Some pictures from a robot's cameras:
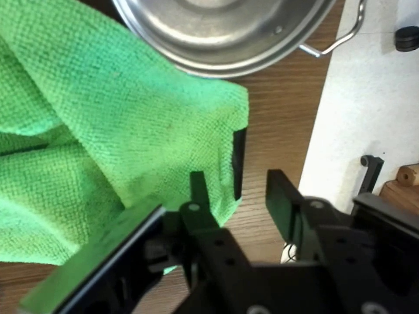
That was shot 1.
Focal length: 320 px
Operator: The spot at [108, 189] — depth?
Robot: From the lens, the spot at [108, 189] is about 16.8 centimetres away.
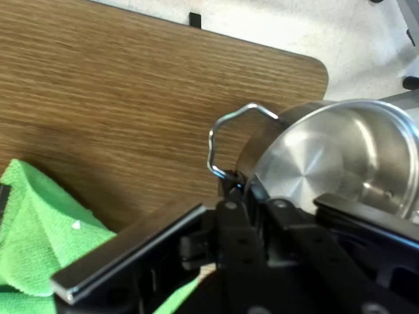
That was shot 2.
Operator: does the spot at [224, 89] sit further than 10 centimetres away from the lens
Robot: Yes
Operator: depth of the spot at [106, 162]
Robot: Relative to the camera, the spot at [106, 162] sits at a depth of 21.5 centimetres.
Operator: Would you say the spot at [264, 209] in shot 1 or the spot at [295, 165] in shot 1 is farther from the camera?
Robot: Of the spot at [264, 209] in shot 1 and the spot at [295, 165] in shot 1, the more remote from the camera is the spot at [295, 165] in shot 1.
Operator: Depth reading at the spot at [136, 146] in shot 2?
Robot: The depth of the spot at [136, 146] in shot 2 is 21.4 centimetres.
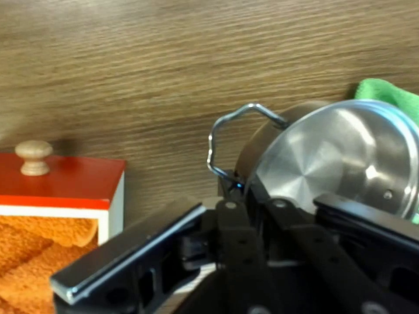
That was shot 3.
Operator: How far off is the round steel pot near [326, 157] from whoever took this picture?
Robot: The camera's distance to the round steel pot near [326, 157] comes out to 18.1 centimetres.
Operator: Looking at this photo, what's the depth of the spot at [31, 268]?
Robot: From where the picture was taken, the spot at [31, 268] is about 22.3 centimetres away.
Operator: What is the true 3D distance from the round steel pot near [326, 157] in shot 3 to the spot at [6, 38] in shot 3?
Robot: Taking depth into account, the round steel pot near [326, 157] in shot 3 and the spot at [6, 38] in shot 3 are 24.2 centimetres apart.
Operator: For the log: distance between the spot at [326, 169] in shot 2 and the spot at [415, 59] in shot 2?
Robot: The direct distance between the spot at [326, 169] in shot 2 and the spot at [415, 59] in shot 2 works out to 98.1 centimetres.
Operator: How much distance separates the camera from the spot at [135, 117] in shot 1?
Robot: The spot at [135, 117] in shot 1 sits 14.8 centimetres from the camera.
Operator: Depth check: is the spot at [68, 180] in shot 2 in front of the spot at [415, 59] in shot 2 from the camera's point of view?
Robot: Yes
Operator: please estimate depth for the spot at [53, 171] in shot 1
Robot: The scene depth at the spot at [53, 171] in shot 1 is 15.1 centimetres.
